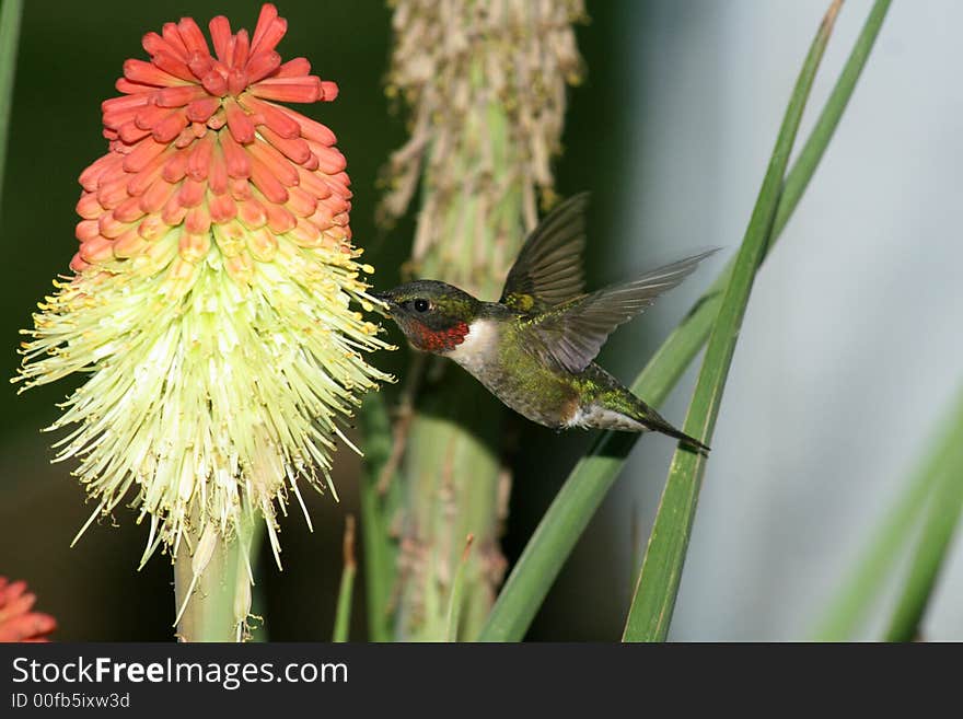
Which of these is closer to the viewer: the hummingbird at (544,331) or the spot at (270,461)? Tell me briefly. Going with the spot at (270,461).
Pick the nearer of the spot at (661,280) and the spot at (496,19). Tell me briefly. The spot at (661,280) is closest.
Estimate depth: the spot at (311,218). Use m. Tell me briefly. It's about 0.273 metres away.
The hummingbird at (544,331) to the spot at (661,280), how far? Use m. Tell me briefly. Somewhere around 0.034 metres.
